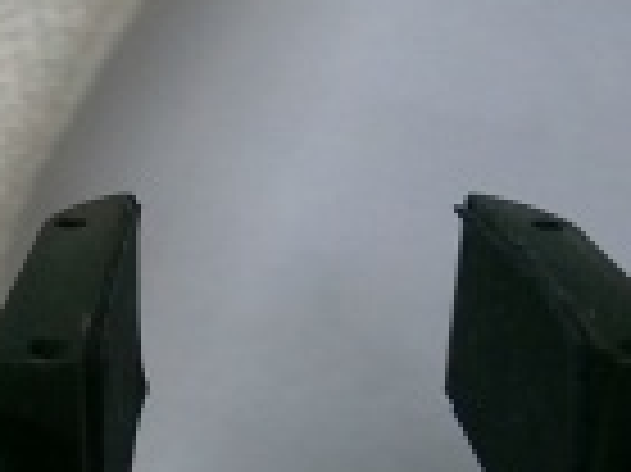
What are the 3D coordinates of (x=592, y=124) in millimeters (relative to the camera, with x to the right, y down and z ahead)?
(50, -20, 187)

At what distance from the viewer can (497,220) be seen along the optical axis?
102mm

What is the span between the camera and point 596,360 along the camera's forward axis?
7.9cm

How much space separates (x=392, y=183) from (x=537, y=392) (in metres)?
0.10

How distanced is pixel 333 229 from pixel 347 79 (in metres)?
0.04

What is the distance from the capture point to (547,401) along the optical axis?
0.09 metres

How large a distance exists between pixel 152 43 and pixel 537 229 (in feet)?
0.40

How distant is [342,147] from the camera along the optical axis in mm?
185

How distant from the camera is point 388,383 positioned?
15.9 centimetres

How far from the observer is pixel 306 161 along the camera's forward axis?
0.18 meters

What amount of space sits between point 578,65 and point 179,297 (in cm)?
8.9

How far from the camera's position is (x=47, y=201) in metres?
0.18

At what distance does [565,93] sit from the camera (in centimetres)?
19.1

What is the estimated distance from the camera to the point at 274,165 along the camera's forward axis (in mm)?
183

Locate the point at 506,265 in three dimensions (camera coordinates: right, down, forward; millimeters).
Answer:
(18, 3, 96)

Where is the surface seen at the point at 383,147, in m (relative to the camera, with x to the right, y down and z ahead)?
(0.012, -0.016, 0.185)

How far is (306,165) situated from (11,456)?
116 millimetres
